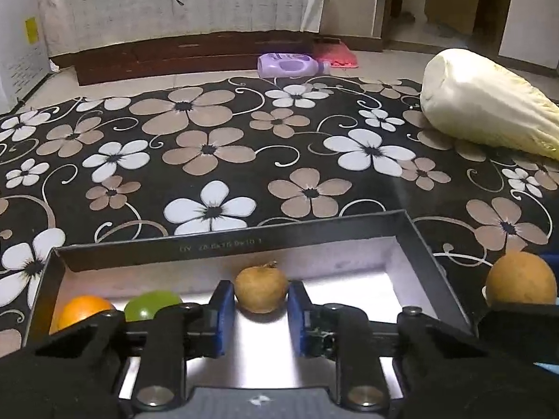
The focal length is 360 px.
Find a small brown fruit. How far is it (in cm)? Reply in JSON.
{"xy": [262, 288], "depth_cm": 15.6}
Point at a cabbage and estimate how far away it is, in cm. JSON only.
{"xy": [500, 113], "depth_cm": 26.2}
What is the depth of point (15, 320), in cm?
16.2
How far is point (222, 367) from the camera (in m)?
0.15
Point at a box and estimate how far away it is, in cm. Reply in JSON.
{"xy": [429, 260], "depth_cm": 14.6}
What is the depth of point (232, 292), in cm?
14.3
